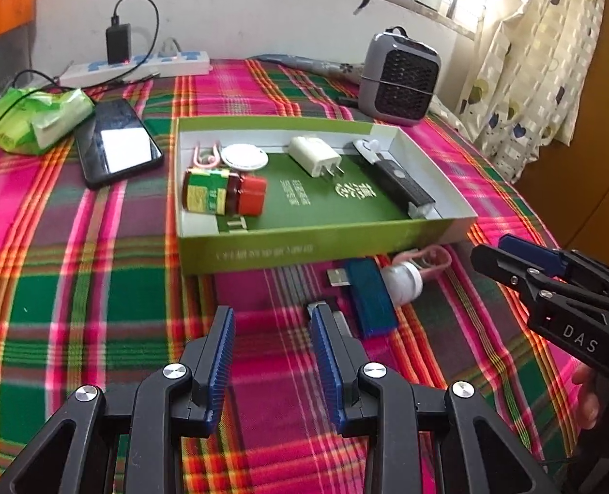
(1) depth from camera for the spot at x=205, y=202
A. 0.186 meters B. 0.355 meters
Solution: A.
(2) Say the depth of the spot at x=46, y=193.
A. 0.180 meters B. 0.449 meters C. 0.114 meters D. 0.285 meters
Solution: A.
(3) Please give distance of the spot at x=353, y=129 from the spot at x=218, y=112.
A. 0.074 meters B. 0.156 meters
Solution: B.
